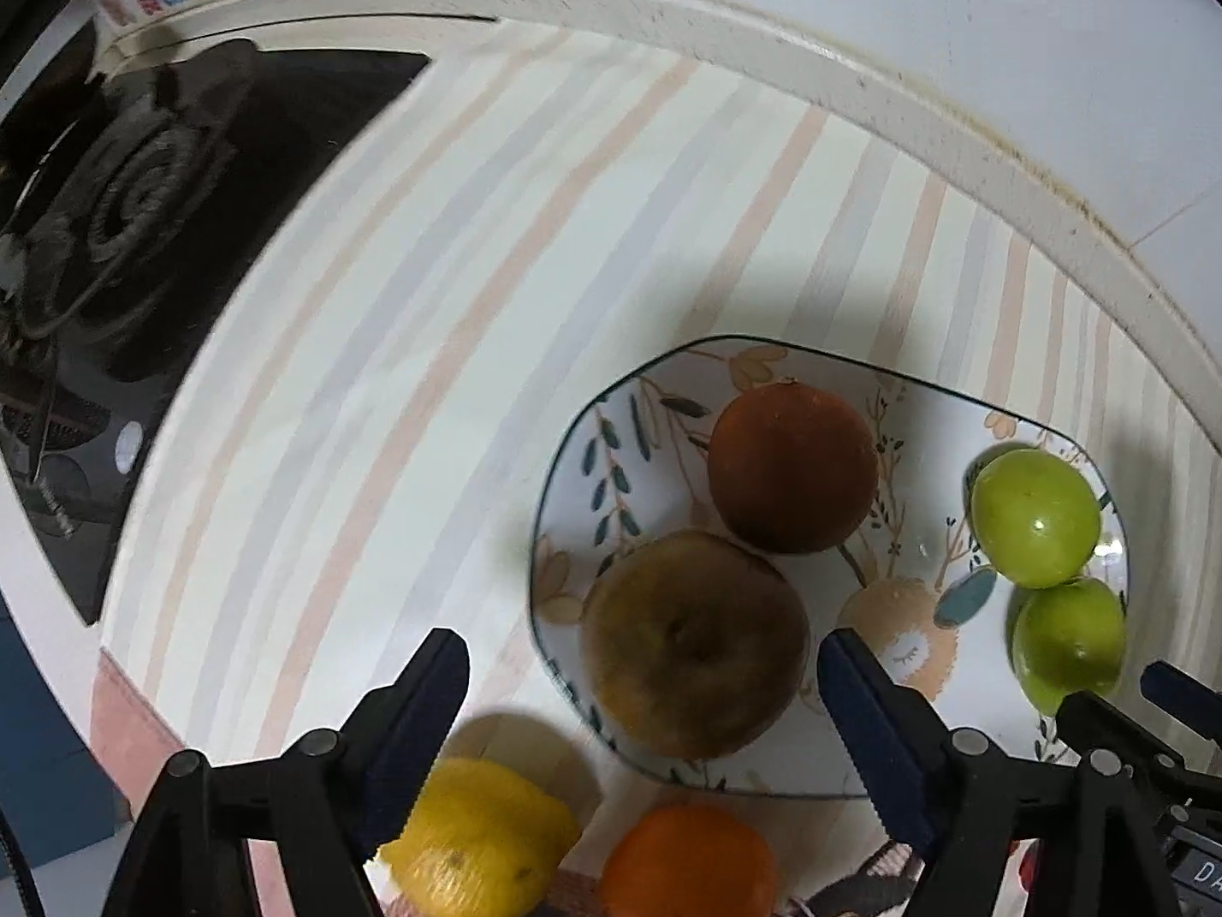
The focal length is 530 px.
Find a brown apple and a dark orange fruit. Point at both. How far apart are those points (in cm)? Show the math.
Brown apple: pixel (695, 646), depth ≈ 12.5 cm
Dark orange fruit: pixel (793, 467), depth ≈ 14.2 cm
Gap across the image ≈ 5.3 cm
Depth gap = 14.2 - 12.5 = 1.7 cm
Distance = √(gap across the image² + depth gap²) = √(5.3² + 1.7²) = 5.6 cm
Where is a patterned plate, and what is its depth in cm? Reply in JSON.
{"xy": [894, 414], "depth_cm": 18.7}
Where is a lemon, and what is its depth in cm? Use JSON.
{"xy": [477, 844], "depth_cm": 12.3}
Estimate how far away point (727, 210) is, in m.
0.217
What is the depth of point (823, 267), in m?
0.216
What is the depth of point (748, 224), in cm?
21.7
